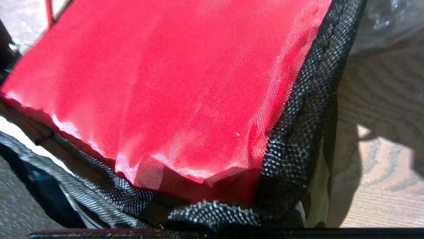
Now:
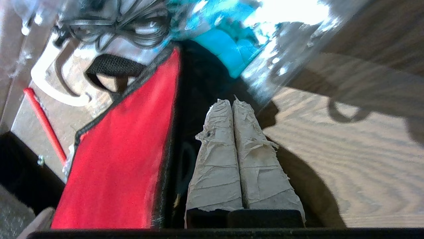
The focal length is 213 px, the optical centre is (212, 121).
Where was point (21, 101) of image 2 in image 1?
out of view
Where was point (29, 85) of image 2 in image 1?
out of view
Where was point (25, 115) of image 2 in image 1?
out of view
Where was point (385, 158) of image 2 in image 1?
out of view
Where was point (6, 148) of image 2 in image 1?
out of view
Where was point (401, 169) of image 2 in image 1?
out of view
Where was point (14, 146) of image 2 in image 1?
out of view
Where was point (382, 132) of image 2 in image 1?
out of view
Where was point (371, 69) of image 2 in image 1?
out of view
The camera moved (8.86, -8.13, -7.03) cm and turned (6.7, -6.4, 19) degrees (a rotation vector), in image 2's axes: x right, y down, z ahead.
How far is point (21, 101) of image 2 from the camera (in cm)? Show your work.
In image 1: out of view, so can't triangulate
Depth by eye ≈ 44.7 cm
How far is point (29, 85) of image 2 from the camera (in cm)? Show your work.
In image 1: out of view, so can't triangulate
Depth by eye ≈ 39.9 cm
